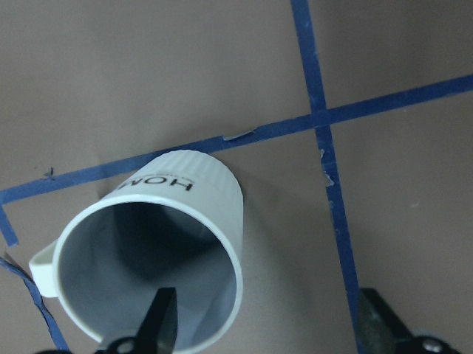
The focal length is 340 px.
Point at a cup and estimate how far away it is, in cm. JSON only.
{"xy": [166, 230], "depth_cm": 24.7}
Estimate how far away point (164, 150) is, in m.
0.230
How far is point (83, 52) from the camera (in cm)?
21.5
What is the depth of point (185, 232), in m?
0.248
